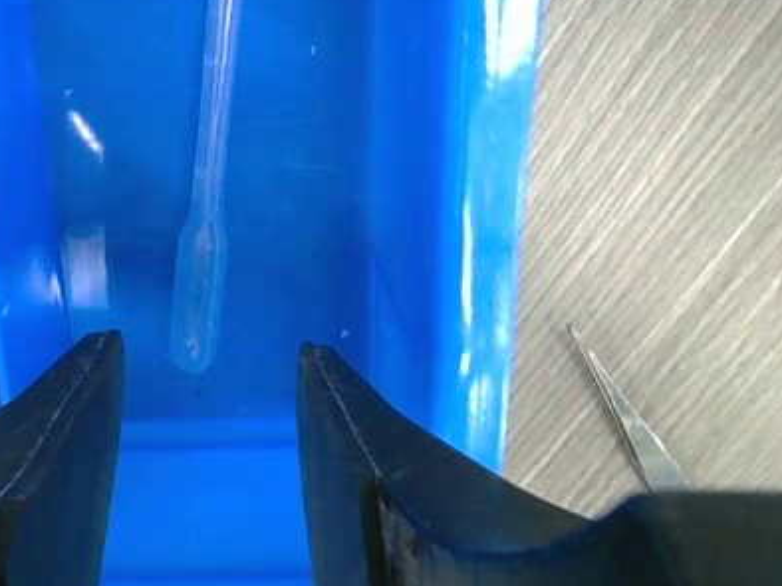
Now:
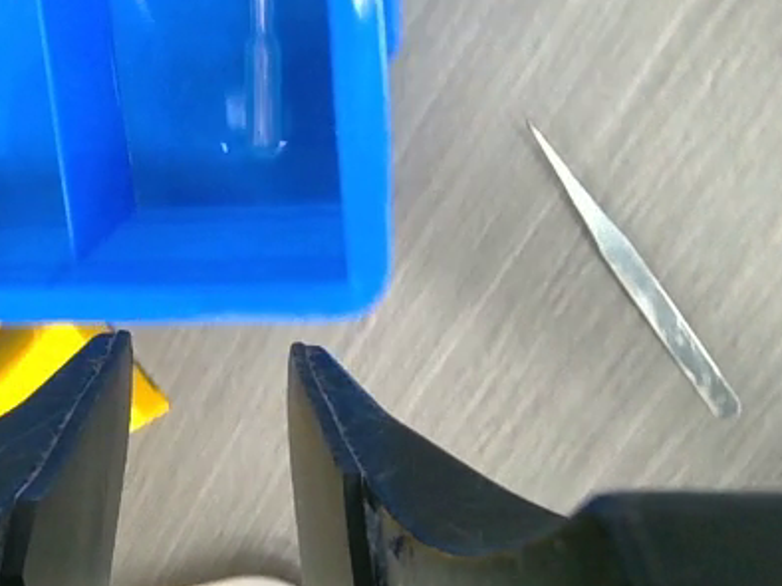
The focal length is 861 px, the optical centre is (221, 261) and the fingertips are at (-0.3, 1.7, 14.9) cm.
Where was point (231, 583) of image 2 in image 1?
out of view
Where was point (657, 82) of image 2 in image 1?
[719, 285]
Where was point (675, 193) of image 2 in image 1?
[724, 403]
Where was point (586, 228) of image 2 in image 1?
[622, 434]
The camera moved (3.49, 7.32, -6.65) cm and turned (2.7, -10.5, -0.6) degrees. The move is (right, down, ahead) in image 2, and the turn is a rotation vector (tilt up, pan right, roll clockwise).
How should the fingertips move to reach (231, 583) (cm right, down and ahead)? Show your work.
Match in image 1: out of view, so can't triangulate
Estimated depth ≈ 34.2 cm
Right of the camera = (x − centre x) × depth / focal length = (231 − 221) × 34.2 / 861 = 0.4 cm
Down from the camera = (y − centre y) × depth / focal length = (583 − 261) × 34.2 / 861 = 12.8 cm
From the fingertips = (right, down, depth) − fingertips = (0.4, 12.8, 34.2) − (-0.3, 1.7, 14.9) = (0.7, 11.1, 19.3) cm
Would closing now pinch that exact spot? no
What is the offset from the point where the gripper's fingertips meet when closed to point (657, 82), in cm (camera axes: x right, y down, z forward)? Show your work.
Match in image 1: (719, 285)
Lens distortion: small
Corrected for the turn = (719, 285) rotated by (-2.7, 10.5, 0.6) degrees = (959, 339)
Disparity in x = 959 − 657 = 302 px
Pixels from centre = 959 − 221 = 738 px
Depth = (focal length × move right − pixels from centre × move ahead) / disparity = (861 × 3.49 − 738 × (-6.65)) / 302 = (3004.89 − (-4907.7)) / 302 = 7912.59 / 302 = 26.2 cm
Right of the camera = (x − centre x) × depth / focal length = (657 − 221) × 26.2 / 861 = 13.3 cm
Down from the camera = (y − centre y) × depth / focal length = (82 − 261) × 26.2 / 861 = -5.4 cm
From the fingertips = (right, down, depth) − fingertips = (13.3, -5.4, 26.2) − (-0.3, 1.7, 14.9) = (13.6, -7.1, 11.3) cm
Would closing now pinch that exact spot? no
